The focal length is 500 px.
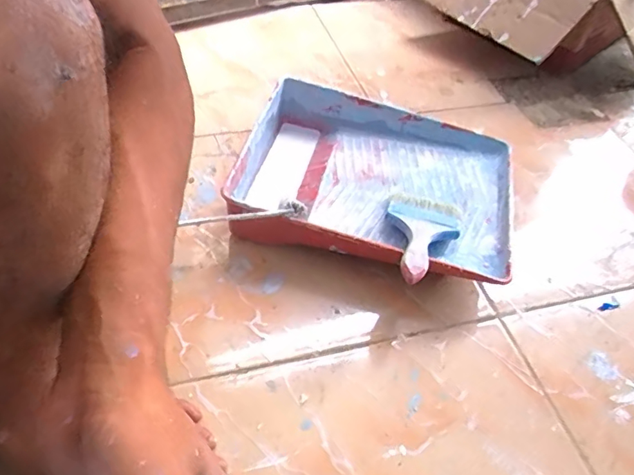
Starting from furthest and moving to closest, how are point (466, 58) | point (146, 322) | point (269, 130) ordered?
1. point (466, 58)
2. point (269, 130)
3. point (146, 322)

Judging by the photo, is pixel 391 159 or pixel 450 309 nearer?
pixel 450 309

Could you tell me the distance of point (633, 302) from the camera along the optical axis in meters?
0.67

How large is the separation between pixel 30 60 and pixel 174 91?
0.19 metres

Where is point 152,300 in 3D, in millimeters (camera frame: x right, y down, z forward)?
(-90, 35, 269)

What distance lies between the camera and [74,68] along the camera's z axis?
0.17 meters

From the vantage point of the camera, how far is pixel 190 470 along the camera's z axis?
235 mm

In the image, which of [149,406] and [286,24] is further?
[286,24]

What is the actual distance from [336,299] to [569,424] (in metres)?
0.28

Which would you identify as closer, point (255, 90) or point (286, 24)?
point (255, 90)

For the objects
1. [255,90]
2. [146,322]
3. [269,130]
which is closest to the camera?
[146,322]

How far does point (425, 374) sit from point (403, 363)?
0.03 m

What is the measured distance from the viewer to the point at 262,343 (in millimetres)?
561

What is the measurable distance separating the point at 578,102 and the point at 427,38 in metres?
0.34

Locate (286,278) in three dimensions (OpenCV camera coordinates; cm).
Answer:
(-3.9, 5.2, 63.0)

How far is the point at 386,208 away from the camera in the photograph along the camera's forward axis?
67.7 centimetres

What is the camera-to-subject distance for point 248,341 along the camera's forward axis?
0.56m

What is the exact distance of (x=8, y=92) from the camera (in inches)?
5.88

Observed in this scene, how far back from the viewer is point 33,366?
0.32m

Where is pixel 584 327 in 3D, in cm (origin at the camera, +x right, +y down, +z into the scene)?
(32.8, 11.1, 63.4)

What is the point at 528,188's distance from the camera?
0.80 meters

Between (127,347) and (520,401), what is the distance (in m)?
0.47

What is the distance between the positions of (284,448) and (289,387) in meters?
0.06
